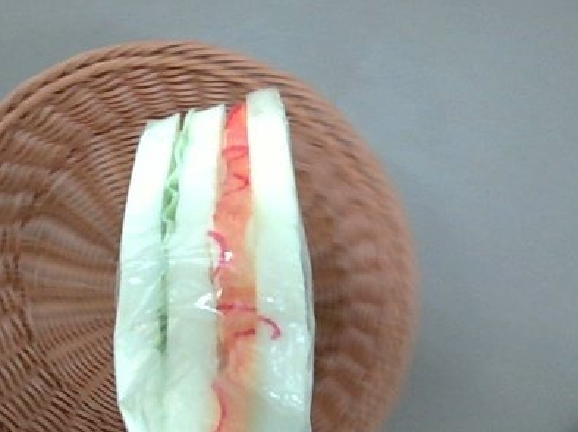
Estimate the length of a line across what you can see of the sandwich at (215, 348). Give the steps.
Actual size ~ 4.9 cm
Edge pixels: (115, 348), (313, 348)
Size in pixels = 313 - 115 = 198 px
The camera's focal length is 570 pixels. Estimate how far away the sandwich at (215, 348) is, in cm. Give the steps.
Depth = focal length * actual size / size in pixels = 570 * 4.9 / 198 = 14.1 cm
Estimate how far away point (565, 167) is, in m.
0.360
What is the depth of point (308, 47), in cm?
35.9
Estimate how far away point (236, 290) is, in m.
0.141
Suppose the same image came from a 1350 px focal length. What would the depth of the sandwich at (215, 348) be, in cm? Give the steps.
Depth = focal length * actual size / size in pixels = 1350 * 4.9 / 198 = 33.4 cm
